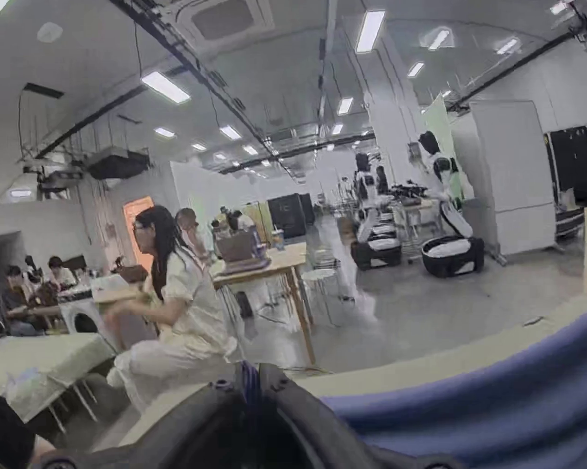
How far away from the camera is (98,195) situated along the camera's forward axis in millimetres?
5757

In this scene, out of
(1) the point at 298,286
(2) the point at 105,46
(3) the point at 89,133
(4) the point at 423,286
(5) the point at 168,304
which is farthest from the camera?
(3) the point at 89,133

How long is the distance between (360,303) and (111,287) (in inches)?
93.09

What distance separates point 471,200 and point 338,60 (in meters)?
4.824

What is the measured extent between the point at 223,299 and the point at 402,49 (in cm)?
689.3

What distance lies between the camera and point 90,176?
553.0 cm

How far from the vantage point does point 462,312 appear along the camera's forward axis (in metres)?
1.817

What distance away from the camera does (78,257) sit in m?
5.294

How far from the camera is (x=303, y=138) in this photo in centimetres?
810.4

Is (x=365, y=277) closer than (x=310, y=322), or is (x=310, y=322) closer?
(x=310, y=322)

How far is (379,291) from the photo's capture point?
272.0 cm

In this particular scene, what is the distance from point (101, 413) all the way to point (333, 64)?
7.630 m

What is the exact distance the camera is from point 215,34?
93.73 inches

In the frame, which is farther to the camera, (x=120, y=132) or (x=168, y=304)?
(x=120, y=132)

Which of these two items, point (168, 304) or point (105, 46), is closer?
point (168, 304)

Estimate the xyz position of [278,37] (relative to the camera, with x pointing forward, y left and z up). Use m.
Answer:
(4.925, 0.129, 4.458)

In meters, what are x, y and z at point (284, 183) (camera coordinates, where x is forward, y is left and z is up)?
(7.974, 0.238, 1.547)

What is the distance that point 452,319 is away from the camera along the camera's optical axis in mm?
1771

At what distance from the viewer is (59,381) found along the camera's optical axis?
88.7cm

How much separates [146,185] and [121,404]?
608.0 centimetres

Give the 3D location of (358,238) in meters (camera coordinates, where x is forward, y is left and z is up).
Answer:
(3.600, -0.900, -0.046)

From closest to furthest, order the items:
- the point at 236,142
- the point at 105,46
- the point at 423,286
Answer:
the point at 423,286 < the point at 105,46 < the point at 236,142

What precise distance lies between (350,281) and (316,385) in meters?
2.504
